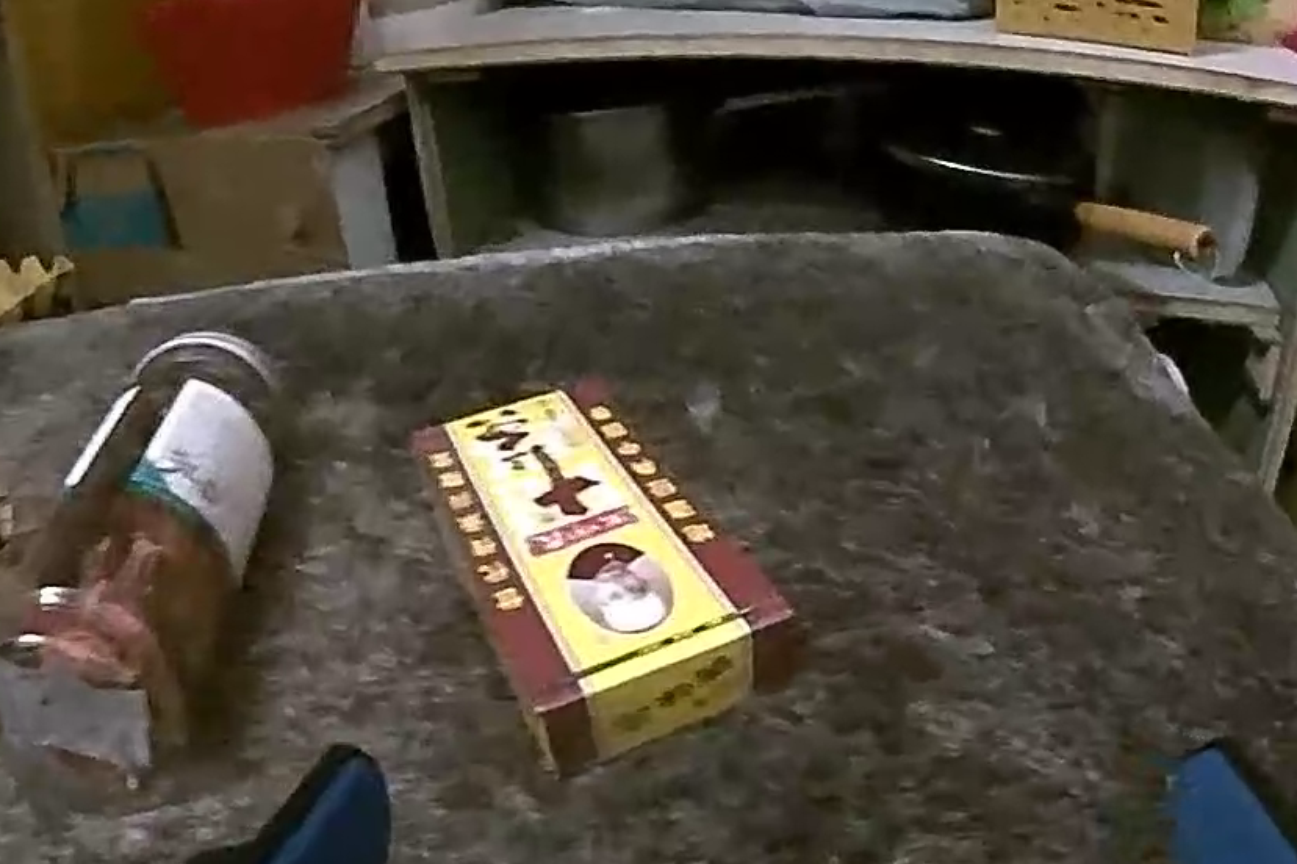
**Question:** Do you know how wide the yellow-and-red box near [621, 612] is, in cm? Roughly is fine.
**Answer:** 6 cm.

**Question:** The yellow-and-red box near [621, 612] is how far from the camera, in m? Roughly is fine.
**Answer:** 0.20 m.

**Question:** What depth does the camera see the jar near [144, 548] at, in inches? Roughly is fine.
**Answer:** 8 in.

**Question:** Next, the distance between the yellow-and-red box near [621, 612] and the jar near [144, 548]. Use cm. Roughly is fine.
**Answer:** 12 cm.

